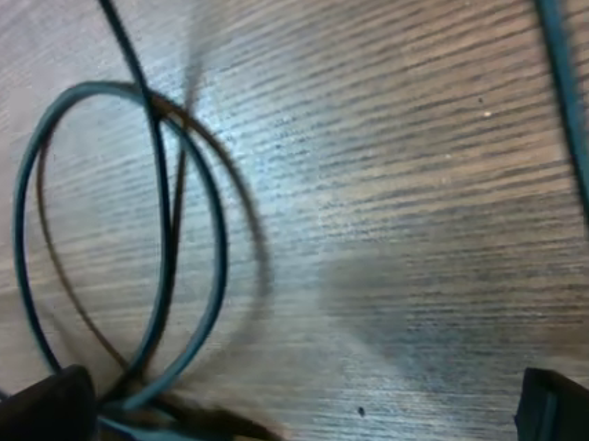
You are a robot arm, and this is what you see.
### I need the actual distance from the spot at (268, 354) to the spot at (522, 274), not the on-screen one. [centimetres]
8 centimetres

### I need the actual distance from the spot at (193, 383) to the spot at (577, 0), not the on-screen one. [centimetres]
16 centimetres

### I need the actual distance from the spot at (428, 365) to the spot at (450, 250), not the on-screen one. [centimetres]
3 centimetres

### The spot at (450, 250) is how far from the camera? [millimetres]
111 millimetres

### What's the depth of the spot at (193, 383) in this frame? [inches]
7 inches

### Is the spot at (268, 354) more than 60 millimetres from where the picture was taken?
Yes

